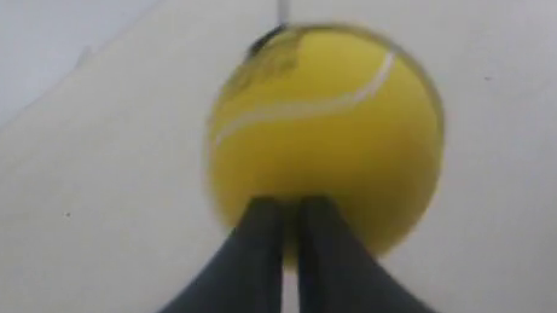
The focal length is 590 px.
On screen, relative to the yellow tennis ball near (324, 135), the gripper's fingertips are lower.
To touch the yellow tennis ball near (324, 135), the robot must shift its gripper 0.6 centimetres right, 1.7 centimetres up and 2.5 centimetres forward.
